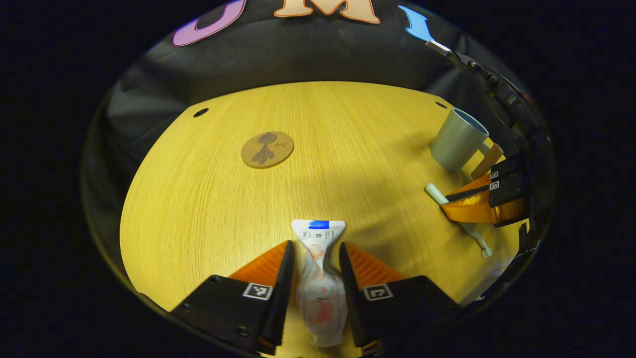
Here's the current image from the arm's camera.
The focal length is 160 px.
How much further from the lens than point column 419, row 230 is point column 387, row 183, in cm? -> 4.2
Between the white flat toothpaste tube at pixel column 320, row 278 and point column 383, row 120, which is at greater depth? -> point column 383, row 120
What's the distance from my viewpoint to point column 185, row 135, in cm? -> 27.3
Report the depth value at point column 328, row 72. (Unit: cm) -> 43.3
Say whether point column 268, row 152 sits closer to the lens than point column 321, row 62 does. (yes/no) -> yes
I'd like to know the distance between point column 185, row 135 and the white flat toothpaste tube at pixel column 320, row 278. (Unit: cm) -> 42.6
